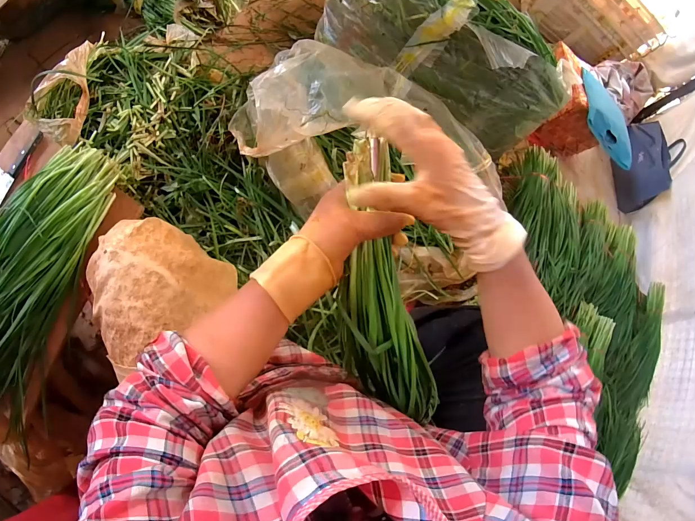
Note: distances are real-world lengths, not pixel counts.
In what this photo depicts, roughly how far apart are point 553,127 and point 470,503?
4.312 ft

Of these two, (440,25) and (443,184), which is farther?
(440,25)

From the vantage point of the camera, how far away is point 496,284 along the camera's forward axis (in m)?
0.270

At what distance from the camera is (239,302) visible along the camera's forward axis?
0.903 ft

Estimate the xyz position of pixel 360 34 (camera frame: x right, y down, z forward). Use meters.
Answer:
(0.037, -0.477, 0.621)

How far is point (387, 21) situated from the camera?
0.562 meters

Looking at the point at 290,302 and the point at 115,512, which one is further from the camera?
the point at 290,302

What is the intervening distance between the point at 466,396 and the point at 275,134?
19.24 inches

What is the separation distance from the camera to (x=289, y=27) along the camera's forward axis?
2.941 ft

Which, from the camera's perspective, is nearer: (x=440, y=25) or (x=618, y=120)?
(x=440, y=25)

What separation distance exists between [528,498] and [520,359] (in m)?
0.120

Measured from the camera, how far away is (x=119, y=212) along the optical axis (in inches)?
17.39

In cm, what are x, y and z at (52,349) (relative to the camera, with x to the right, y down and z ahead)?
(-44.7, 14.2, 37.1)

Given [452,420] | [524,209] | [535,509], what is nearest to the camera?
[535,509]

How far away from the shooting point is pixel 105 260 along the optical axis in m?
0.326

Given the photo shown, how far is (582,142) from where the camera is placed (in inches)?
43.29

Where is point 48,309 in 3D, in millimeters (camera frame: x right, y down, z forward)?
(-437, 76, 363)

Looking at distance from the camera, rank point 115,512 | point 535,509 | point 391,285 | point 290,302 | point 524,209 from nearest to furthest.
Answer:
point 115,512, point 535,509, point 290,302, point 391,285, point 524,209

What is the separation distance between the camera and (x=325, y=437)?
0.774 feet

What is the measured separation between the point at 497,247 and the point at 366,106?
161 mm

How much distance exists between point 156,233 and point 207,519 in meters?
0.334

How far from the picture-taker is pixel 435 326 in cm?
58.7

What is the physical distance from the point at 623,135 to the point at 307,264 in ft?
4.341
